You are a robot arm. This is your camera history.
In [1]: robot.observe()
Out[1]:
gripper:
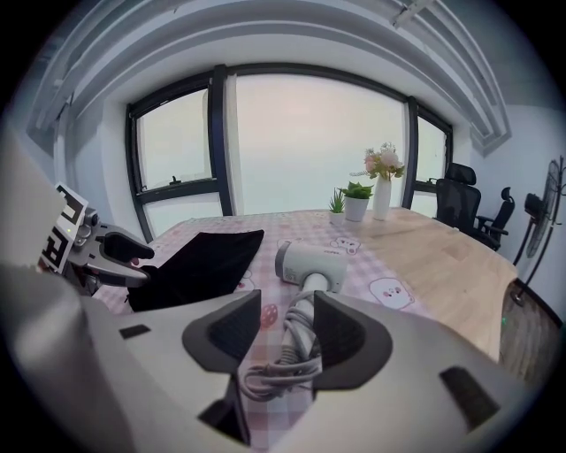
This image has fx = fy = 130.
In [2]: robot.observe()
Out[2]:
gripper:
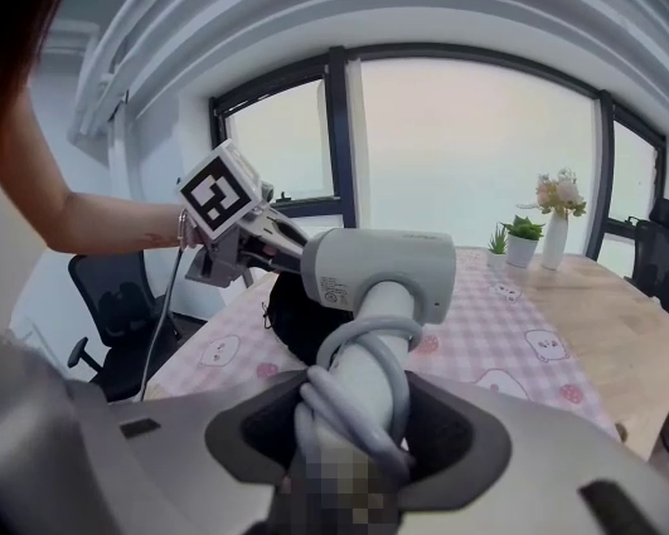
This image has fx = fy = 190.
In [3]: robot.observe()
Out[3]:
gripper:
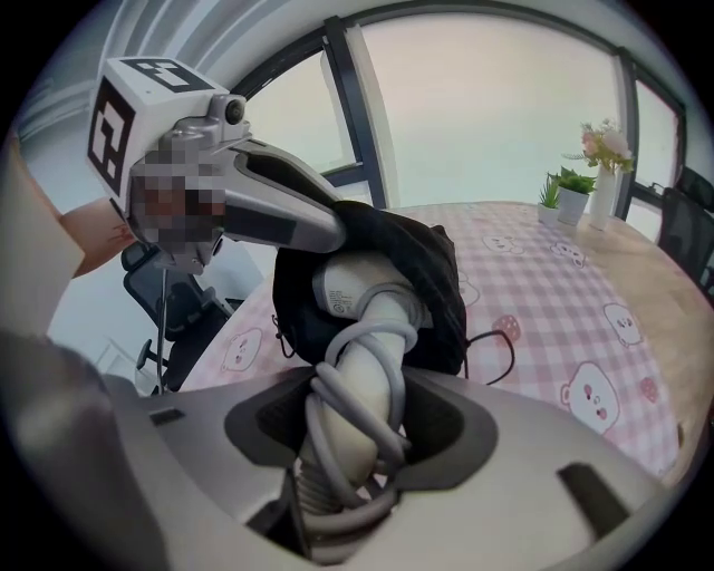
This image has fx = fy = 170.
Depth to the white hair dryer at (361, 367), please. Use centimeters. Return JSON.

{"estimate_cm": 9.0}

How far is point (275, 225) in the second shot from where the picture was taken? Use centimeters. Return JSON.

{"estimate_cm": 23.8}

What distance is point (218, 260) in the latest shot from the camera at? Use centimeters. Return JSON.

{"estimate_cm": 129.0}

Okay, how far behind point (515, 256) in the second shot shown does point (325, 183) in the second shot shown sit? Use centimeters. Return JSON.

{"estimate_cm": 68.2}

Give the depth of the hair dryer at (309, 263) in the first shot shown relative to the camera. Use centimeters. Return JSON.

{"estimate_cm": 19.9}

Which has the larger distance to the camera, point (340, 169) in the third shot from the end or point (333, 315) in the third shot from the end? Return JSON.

{"estimate": "point (340, 169) in the third shot from the end"}

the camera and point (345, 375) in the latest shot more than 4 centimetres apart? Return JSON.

{"estimate": true}

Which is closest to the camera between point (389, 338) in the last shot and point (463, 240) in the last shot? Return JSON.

{"estimate": "point (389, 338) in the last shot"}

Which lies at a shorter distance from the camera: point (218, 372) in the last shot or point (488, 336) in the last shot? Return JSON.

{"estimate": "point (488, 336) in the last shot"}

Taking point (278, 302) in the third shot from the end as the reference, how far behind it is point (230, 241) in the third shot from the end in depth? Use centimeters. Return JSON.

{"estimate_cm": 18.5}

